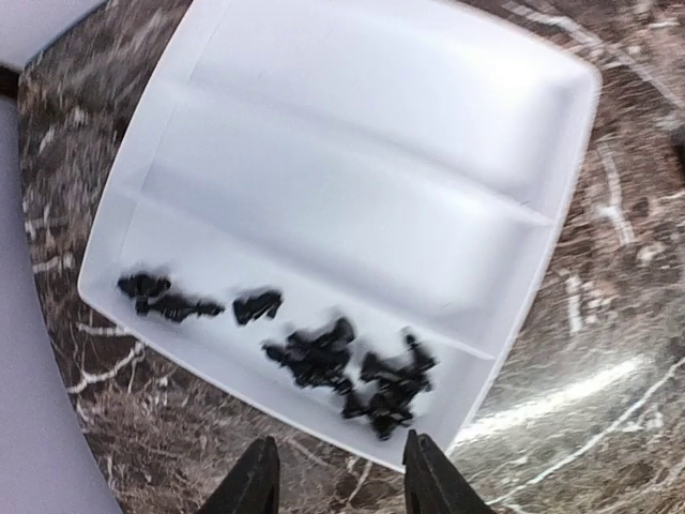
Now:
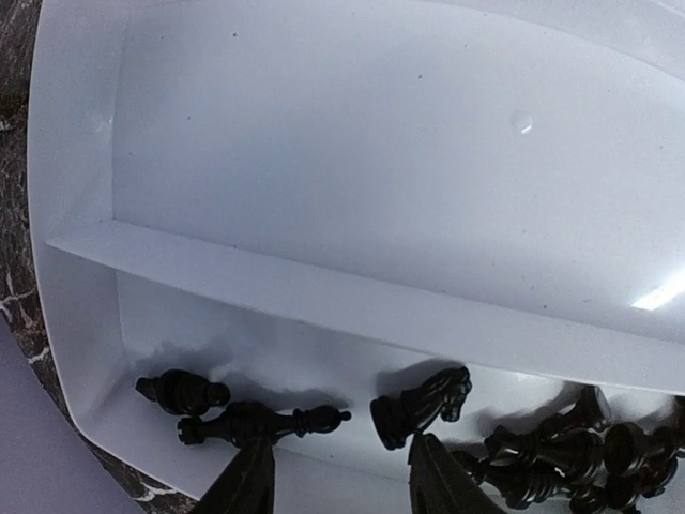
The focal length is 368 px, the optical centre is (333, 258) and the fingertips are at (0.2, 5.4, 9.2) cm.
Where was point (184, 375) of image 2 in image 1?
[147, 275]
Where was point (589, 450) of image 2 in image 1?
[341, 355]
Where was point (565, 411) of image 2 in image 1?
[333, 333]
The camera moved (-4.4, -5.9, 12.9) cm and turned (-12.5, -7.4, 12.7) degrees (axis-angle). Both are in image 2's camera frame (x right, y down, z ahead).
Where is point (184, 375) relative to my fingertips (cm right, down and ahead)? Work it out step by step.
Match in image 1: (147, 275)
Lens distortion: large, but it mostly cancels out here
With the camera's turn undone = (147, 275) rotated by (12.5, 7.4, -12.7) degrees = (202, 230)
Disparity in y = 230 - 375 = -145 px
Pixels from centre = 230 - 258 = -28 px
Depth = (focal length * move down - pixels from centre * move ahead) / disparity = (368 * (-5.9) - (-28) * 12.9) / (-145) = (-2171.2 - (-361.2)) / (-145) = -1810 / (-145) = 12.5 cm
Right of the camera ≈ -5.6 cm
Down from the camera ≈ 4.4 cm
From the fingertips = (right, down, depth) - fingertips = (-5.6, 4.4, 12.5) - (0.2, 5.4, 9.2) = (-5.8, -1.0, 3.3) cm
Between the fingers? no
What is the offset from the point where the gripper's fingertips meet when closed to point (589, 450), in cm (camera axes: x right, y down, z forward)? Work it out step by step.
Match in image 1: (341, 355)
Lens distortion: too large to triangulate
Depth ≈ 8.9 cm
Right of the camera ≈ 8.4 cm
Down from the camera ≈ 6.3 cm
From the fingertips = (right, down, depth) - fingertips = (8.4, 6.3, 8.9) - (0.2, 5.4, 9.2) = (8.2, 0.9, -0.3) cm
Between the fingers? no
